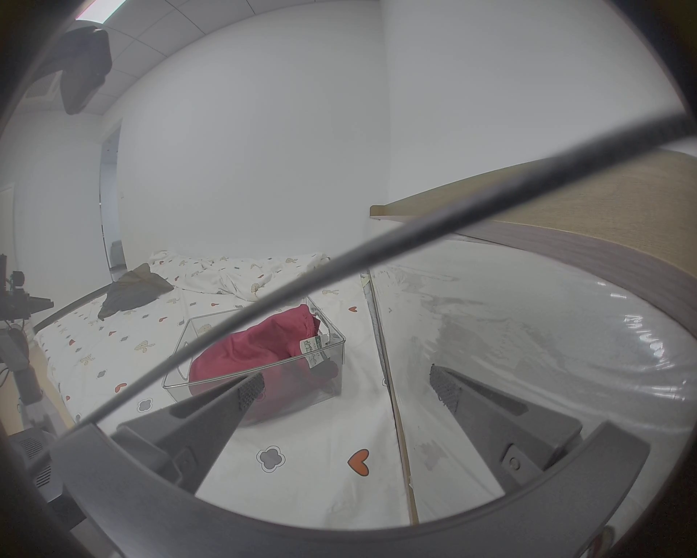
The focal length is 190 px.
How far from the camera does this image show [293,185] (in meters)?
1.232

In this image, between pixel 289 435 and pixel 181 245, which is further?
pixel 181 245

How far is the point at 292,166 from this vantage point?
3.887 feet

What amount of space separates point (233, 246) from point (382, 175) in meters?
1.278

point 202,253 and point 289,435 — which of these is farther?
point 202,253

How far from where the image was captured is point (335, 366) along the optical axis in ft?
1.063

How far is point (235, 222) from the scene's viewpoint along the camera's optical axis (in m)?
1.308

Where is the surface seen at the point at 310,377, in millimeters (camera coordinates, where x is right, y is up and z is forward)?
(-66, -171, 305)

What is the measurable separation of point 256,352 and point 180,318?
1.913 feet

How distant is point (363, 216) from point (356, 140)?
0.554m

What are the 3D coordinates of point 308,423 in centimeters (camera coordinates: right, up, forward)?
(-7.3, -26.7, 29.7)

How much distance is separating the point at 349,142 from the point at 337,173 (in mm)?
237

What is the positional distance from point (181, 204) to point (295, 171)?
1096mm

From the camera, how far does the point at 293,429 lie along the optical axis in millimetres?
281

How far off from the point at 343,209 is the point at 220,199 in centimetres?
98.9

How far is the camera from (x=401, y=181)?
38.96 inches

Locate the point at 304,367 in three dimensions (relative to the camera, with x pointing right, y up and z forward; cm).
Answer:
(-7.2, -14.4, 29.0)

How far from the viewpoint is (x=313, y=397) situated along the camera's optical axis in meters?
0.330

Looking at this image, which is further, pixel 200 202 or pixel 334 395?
pixel 200 202

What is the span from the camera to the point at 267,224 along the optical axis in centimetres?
131.9

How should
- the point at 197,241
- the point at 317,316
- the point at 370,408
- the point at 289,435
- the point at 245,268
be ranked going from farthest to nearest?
1. the point at 197,241
2. the point at 245,268
3. the point at 317,316
4. the point at 370,408
5. the point at 289,435

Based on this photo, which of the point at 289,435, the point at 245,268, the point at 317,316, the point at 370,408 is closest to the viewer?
the point at 289,435

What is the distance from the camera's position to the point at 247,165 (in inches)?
45.76
